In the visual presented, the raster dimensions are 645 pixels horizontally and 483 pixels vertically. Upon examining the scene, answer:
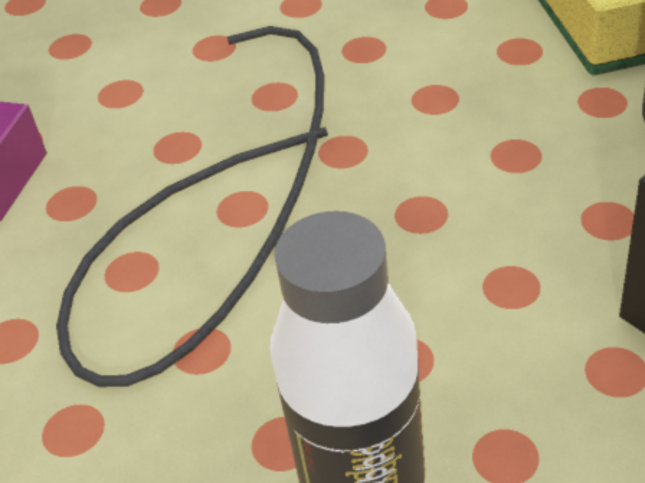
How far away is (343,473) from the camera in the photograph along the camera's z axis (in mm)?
326

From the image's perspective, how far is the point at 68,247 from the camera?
18.91 inches

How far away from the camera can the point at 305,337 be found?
0.293 meters

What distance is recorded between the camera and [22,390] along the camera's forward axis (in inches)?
16.80

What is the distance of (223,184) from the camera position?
1.638ft

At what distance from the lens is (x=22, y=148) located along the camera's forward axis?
505 millimetres

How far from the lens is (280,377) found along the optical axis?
30.8 cm

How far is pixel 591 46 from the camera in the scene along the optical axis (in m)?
0.517

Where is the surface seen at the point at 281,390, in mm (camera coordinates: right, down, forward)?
(-12, 44, 315)

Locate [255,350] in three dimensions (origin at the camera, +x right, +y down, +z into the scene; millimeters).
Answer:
(-27, 44, 428)

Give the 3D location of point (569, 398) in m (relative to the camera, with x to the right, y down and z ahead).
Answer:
(0.093, 0.059, 0.396)

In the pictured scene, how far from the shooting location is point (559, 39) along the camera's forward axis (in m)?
0.552
